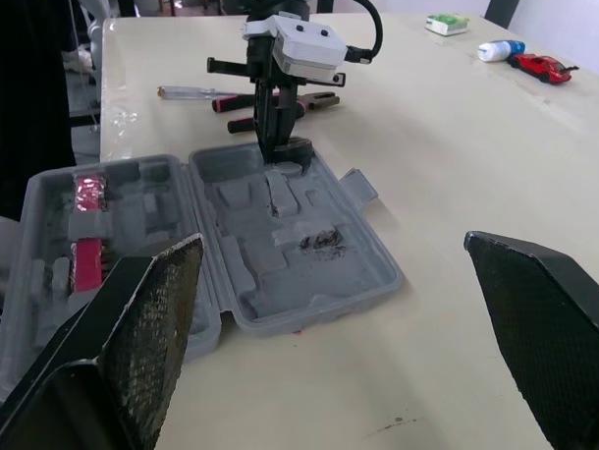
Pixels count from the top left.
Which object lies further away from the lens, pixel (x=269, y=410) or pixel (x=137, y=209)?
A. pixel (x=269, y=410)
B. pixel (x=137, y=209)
B
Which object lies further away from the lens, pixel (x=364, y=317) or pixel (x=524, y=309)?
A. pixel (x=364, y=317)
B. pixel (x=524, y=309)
A
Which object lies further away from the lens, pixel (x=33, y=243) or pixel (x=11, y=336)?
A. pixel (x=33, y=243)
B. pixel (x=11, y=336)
A
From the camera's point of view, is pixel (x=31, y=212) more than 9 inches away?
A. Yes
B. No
A
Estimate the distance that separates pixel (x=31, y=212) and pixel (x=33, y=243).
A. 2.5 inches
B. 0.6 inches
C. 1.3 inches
C
